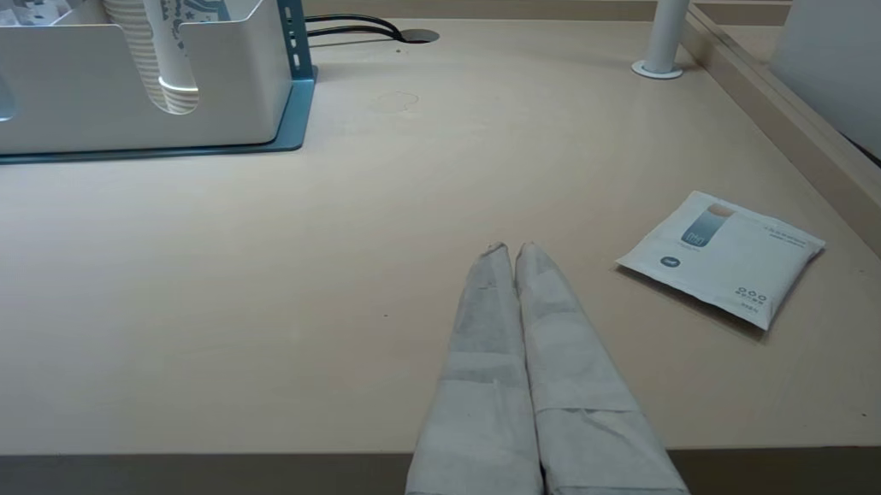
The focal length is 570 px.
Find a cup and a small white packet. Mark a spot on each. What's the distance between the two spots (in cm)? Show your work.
Cup: at (177, 6), depth ≈ 41.7 cm
Small white packet: at (721, 251), depth ≈ 38.4 cm
Gap in the image plane ≈ 43.2 cm
Depth gap = 41.7 − 38.4 = 3.3 cm
Straight-line distance = √(gap in the image plane² + depth gap²) = √(43.2² + 3.3²) = 43.3 cm
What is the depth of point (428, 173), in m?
0.466
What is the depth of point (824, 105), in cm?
52.5
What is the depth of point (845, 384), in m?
0.308
